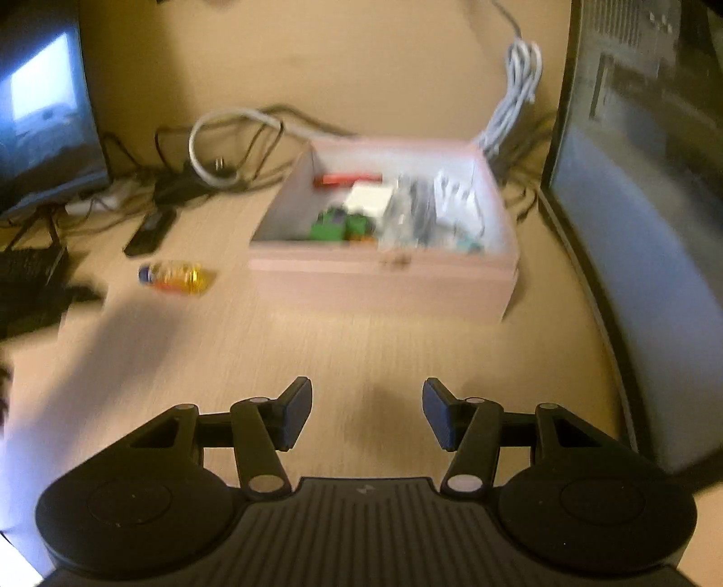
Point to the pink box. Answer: [380, 276]
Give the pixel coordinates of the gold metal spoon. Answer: not in frame
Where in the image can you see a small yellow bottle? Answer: [176, 277]
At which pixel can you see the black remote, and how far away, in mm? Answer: [150, 230], 353 mm
